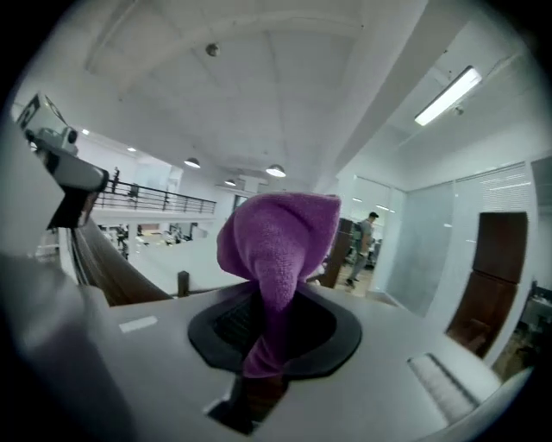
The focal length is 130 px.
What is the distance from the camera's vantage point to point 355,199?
235.7 centimetres

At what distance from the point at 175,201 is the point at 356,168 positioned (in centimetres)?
687.2

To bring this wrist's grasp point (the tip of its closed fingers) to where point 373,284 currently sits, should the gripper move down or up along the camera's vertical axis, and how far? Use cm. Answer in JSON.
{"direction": "down", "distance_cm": 134.7}

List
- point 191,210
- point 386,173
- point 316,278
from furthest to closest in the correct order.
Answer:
point 191,210
point 386,173
point 316,278

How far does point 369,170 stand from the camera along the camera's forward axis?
88.40 inches

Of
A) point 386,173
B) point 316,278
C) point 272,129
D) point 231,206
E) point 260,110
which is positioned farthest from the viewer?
point 231,206

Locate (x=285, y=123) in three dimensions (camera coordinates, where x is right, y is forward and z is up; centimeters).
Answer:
(16.1, 297.0, 248.4)

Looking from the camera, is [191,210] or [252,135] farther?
[191,210]

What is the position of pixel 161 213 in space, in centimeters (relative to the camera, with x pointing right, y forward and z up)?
(-466.2, 411.1, 17.7)

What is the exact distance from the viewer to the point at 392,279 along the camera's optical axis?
2033 millimetres

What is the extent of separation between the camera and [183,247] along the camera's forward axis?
1.701m

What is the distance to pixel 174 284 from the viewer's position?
1.686 m

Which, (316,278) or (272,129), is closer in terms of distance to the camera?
(316,278)

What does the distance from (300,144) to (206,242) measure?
3716mm

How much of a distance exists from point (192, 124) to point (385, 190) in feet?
19.335

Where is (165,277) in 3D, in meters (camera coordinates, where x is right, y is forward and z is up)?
(-2.012, 1.732, -1.052)

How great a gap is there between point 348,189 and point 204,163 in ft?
22.009

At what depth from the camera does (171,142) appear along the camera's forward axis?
3675 millimetres

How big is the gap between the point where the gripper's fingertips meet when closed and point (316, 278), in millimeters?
1481

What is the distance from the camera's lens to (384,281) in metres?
2.144

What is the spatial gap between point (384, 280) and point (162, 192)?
760.1 cm

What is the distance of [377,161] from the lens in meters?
2.204

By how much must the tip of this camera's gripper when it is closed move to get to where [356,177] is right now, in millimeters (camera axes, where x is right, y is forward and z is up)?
(1595, 2247, 886)

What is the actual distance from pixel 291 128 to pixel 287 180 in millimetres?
3431

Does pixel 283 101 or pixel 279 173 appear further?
pixel 279 173

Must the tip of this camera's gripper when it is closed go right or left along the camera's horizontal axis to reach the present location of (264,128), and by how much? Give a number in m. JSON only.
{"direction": "left", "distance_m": 0.415}

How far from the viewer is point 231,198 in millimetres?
7766
